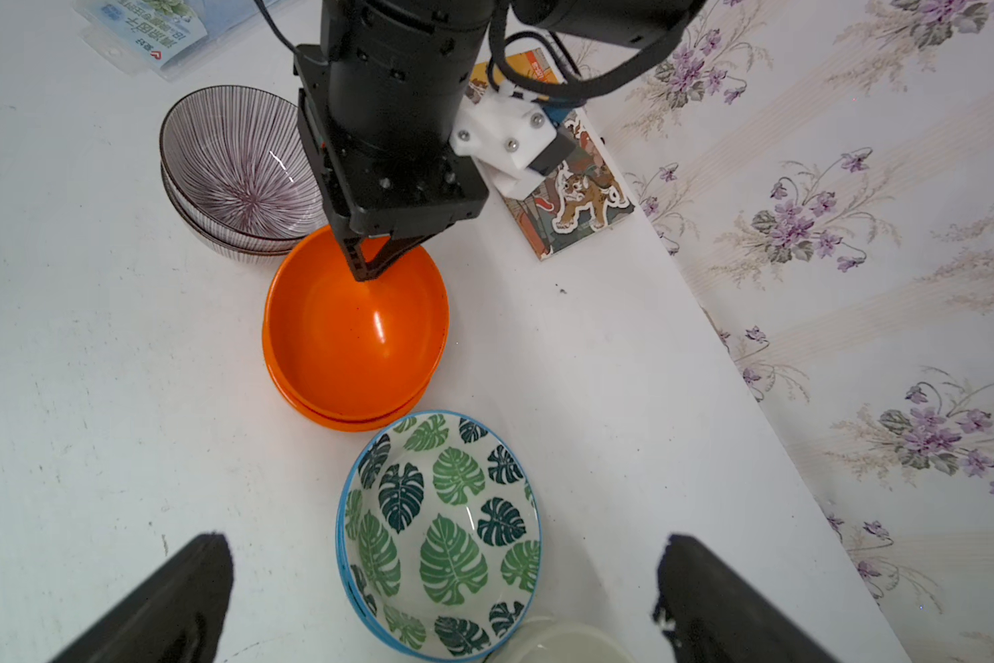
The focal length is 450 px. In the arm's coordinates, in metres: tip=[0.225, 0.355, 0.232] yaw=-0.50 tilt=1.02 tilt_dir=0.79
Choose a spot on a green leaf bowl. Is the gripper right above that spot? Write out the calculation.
Green leaf bowl: at (438, 509)
Going straight down, the gripper lands at: (285, 561)
Offset right in the image: about 0.091 m
Offset up in the image: about 0.030 m
Image right, in the arm's axes = (cos(yaw), sin(yaw)) = (cos(-0.50), sin(-0.50)) = (0.878, -0.479)
Image up, in the arm's axes = (-sin(yaw), cos(yaw)) = (0.479, 0.878)
Move = offset right * image right + offset up * image up = 0.091 * (0.878, -0.479) + 0.030 * (0.479, 0.878) = (0.094, -0.017) m
New position = tip + move = (0.225, 0.355) + (0.094, -0.017) = (0.319, 0.338) m
Distance to move = sqrt(0.094^2 + (-0.017)^2) = 0.096 m
Lined up (within 0.02 m)? 0.096 >= 0.02, so no
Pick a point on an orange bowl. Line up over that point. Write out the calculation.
Orange bowl: at (353, 339)
Going straight down, the gripper lands at: (285, 561)
Offset right in the image: about 0.019 m
Offset up in the image: about 0.126 m
Image right, in the arm's axes = (cos(yaw), sin(yaw)) = (cos(-0.50), sin(-0.50)) = (0.878, -0.479)
Image up, in the arm's axes = (-sin(yaw), cos(yaw)) = (0.479, 0.878)
Move = offset right * image right + offset up * image up = 0.019 * (0.878, -0.479) + 0.126 * (0.479, 0.878) = (0.077, 0.102) m
New position = tip + move = (0.225, 0.355) + (0.077, 0.102) = (0.302, 0.457) m
Distance to move = sqrt(0.077^2 + 0.102^2) = 0.128 m
Already lined up (within 0.02 m)? 0.128 >= 0.02, so no
